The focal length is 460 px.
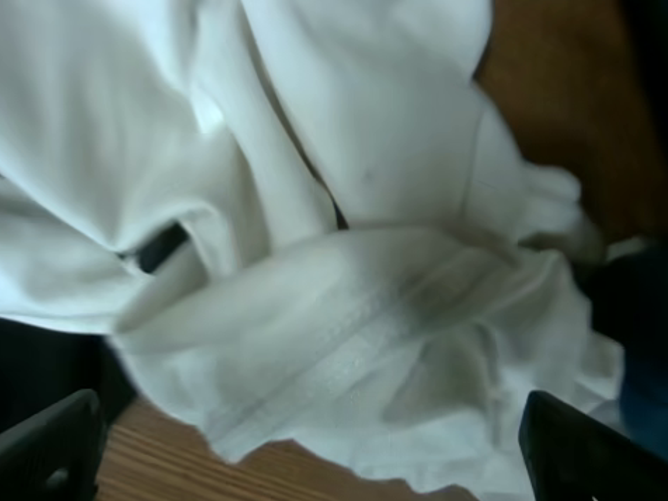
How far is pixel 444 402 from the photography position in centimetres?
13.7

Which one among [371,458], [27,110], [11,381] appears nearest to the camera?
[27,110]

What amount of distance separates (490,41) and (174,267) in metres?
0.122

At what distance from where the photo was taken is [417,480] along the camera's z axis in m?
0.165

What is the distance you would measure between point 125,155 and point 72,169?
15mm

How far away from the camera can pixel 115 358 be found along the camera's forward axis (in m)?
0.186

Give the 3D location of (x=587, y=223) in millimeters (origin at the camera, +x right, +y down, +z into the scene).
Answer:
(93, -10, 170)

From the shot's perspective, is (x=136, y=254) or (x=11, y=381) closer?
(x=136, y=254)

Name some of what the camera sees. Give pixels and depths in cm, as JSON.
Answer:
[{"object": "white garment", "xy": [330, 322], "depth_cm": 13.1}]

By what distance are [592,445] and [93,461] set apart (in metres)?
0.092

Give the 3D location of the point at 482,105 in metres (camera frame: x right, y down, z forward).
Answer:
(0.047, -0.046, 0.147)

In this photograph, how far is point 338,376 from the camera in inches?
5.23

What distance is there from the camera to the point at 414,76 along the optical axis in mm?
141

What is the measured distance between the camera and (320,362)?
13.1 cm

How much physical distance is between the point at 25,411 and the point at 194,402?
94mm

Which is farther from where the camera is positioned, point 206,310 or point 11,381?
point 11,381

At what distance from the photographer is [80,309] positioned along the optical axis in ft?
0.469

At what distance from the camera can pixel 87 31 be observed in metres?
0.123
